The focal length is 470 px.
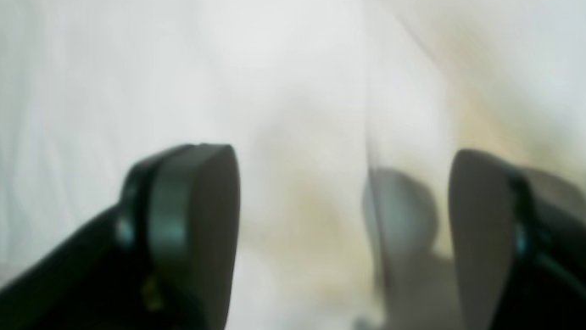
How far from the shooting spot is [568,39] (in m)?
0.146

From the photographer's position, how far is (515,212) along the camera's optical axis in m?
0.077

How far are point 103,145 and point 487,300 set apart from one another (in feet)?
0.857

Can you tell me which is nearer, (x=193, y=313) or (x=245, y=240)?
(x=193, y=313)

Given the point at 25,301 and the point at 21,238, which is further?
the point at 21,238

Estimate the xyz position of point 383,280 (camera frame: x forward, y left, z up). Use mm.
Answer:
(192, -39, -49)

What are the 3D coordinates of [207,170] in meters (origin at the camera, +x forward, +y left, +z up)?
(0.095, 0.017, -0.001)

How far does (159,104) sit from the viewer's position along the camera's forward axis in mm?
261

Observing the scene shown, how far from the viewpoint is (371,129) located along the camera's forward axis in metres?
0.189

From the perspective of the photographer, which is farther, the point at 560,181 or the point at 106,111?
the point at 106,111

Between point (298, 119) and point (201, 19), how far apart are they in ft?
0.239

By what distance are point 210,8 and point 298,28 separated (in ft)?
0.171

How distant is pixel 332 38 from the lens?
0.643 feet

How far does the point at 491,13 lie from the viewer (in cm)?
16.0

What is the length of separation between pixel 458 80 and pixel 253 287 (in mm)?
140

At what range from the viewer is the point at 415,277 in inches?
7.23

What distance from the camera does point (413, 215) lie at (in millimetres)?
182

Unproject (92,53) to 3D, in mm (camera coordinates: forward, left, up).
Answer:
(290, 114, 63)

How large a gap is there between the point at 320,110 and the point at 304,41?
0.030 metres

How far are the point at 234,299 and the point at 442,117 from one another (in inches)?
5.67

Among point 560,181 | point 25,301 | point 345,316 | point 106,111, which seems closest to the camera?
point 25,301

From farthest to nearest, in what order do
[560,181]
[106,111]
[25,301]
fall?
[106,111] → [560,181] → [25,301]

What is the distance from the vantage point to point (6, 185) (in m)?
0.371
